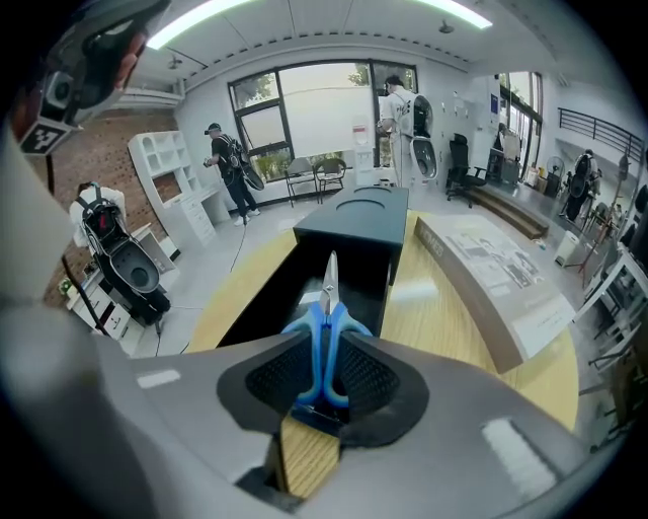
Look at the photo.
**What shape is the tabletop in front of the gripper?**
Rounded

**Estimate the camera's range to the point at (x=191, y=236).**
The depth of the point at (x=191, y=236) is 1.82 m.

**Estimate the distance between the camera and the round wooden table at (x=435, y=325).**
From the viewpoint of this photo, the round wooden table at (x=435, y=325) is 0.15 m away.

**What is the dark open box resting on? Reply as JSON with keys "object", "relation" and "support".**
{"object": "dark open box", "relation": "on", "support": "wooden table"}

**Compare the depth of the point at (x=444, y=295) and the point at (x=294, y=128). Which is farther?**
Between the point at (x=444, y=295) and the point at (x=294, y=128), the greater distance from the camera belongs to the point at (x=294, y=128).

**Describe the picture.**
A fisheye view shows a gripper with blue-handled scissors at a wooden table holding boxes, in a bright white room where several people wear backpack-like gear.

